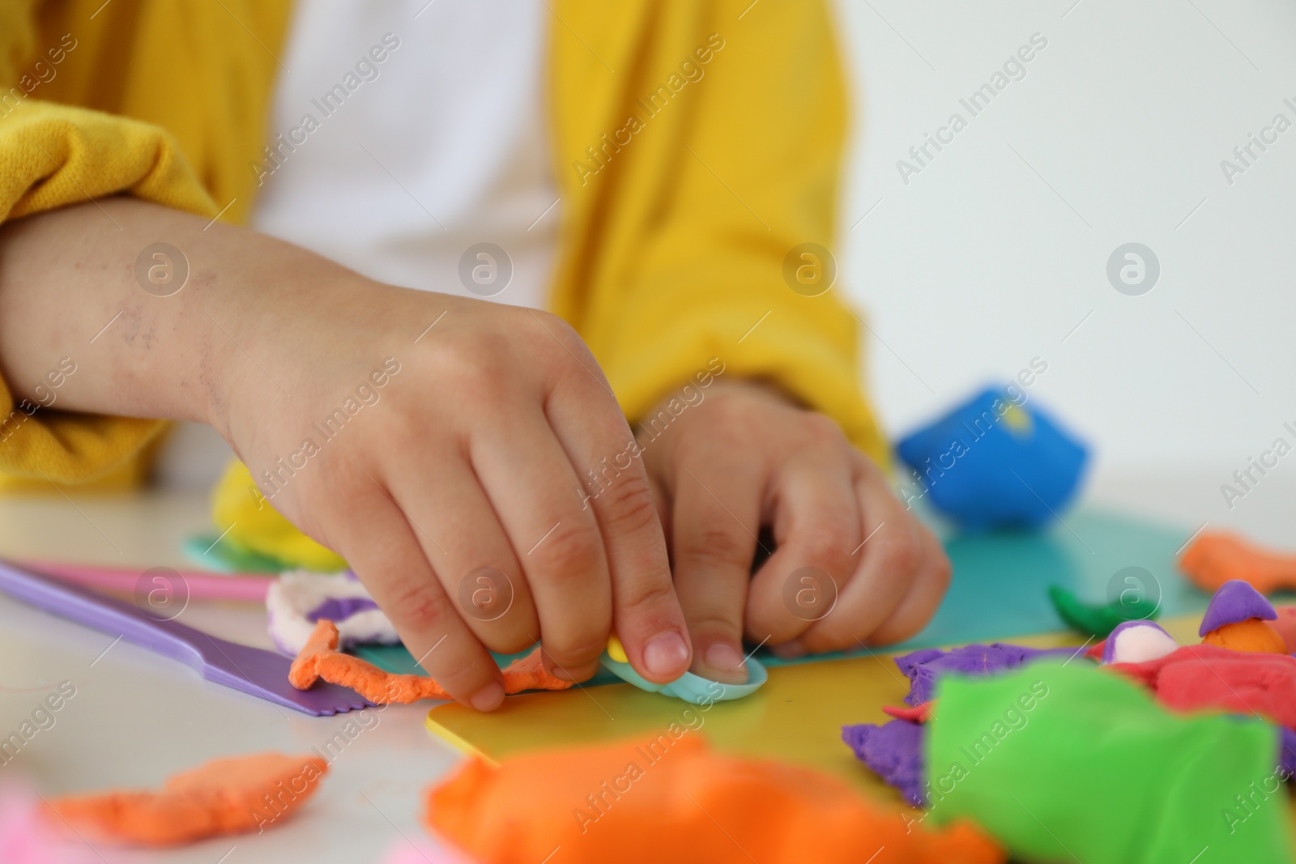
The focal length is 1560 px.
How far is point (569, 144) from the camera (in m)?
0.556
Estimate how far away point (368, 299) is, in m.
0.302
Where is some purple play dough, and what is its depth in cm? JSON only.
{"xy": [965, 663], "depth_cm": 31.0}
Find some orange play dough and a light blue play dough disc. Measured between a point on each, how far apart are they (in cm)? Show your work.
Orange play dough: pixel (397, 684), depth ≈ 30.9 cm
Light blue play dough disc: pixel (692, 683), depth ≈ 31.0 cm
Gap across the image ≈ 5.8 cm
Depth gap = 31.0 − 30.9 = 0.1 cm
Distance = √(gap across the image² + depth gap²) = √(5.8² + 0.1²) = 5.8 cm
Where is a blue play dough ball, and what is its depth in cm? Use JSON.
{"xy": [995, 462], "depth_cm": 48.9}
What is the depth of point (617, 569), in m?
0.299
